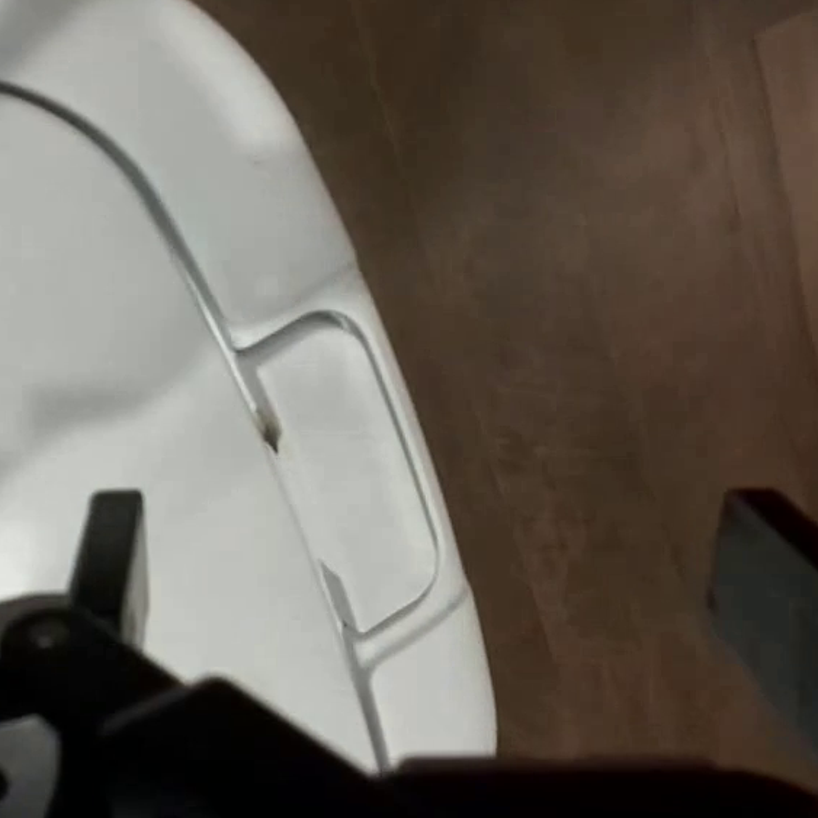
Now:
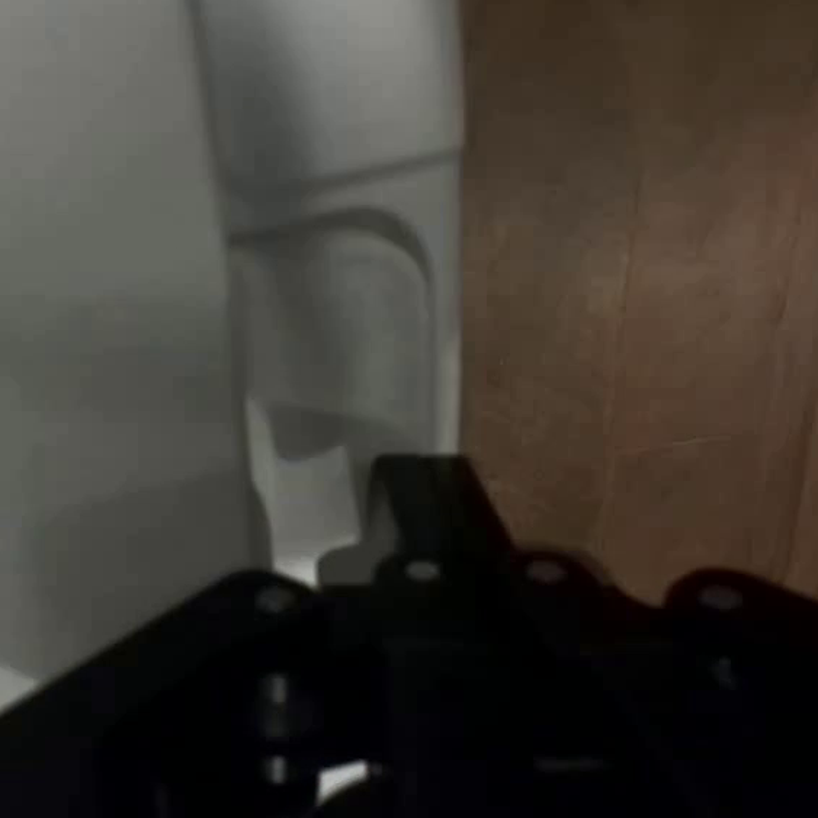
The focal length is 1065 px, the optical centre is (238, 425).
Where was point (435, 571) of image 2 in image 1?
on the gripper
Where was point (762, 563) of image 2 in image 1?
[806, 441]
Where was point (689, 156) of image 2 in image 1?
[605, 119]
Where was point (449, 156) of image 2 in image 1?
[350, 265]
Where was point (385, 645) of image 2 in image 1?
on the gripper
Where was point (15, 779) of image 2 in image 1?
on the gripper
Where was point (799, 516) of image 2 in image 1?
out of view
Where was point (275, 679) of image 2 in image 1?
on the gripper
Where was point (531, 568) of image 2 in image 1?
on the gripper
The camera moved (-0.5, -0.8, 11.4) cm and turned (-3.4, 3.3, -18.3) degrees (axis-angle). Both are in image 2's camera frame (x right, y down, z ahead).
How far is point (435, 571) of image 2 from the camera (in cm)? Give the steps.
In image 1: it moves with the camera, so can't triangulate
Depth ≈ 12.8 cm
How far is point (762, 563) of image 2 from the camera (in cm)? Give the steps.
In image 1: (806, 441)
Lens distortion: small
With the camera's turn undone = (806, 441) rotated by (3.4, -3.3, 18.3) degrees = (706, 542)
Parallax in x = 706 − 762 = -56 px
Pixels from centre = 706 − 238 = 468 px
Depth = (focal length × move right − pixels from centre × move ahead) ÷ parallax = (1065 × (-0.5) − 468 × 11.4) ÷ (-56) = (-532.5 − 5335.2) ÷ (-56) = -5867.7 ÷ (-56) = 104.8 cm
